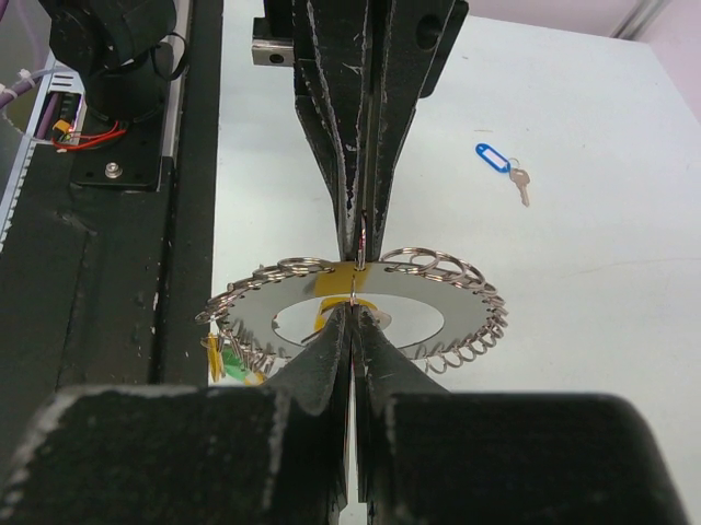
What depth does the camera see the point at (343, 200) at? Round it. About 6 inches
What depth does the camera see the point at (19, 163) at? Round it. About 14 inches
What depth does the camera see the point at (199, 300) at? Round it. About 14 inches
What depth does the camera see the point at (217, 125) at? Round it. About 17 inches
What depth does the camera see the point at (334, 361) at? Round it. About 4 inches
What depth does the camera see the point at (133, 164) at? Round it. About 15 inches
